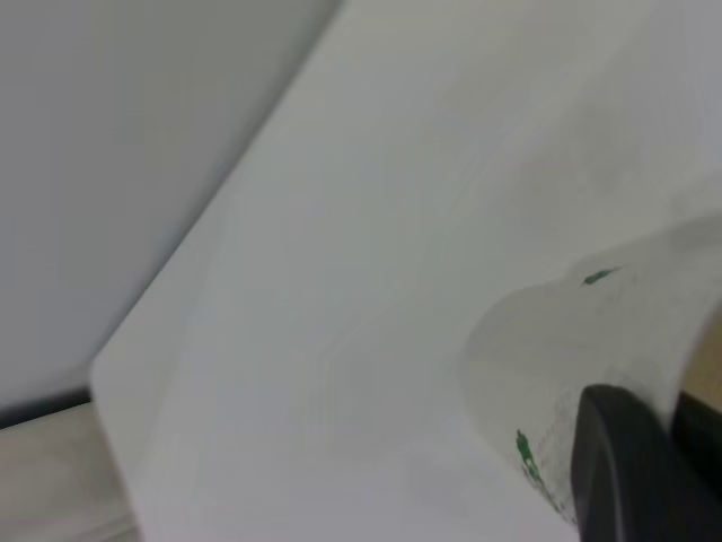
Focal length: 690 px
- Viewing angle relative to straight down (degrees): 45
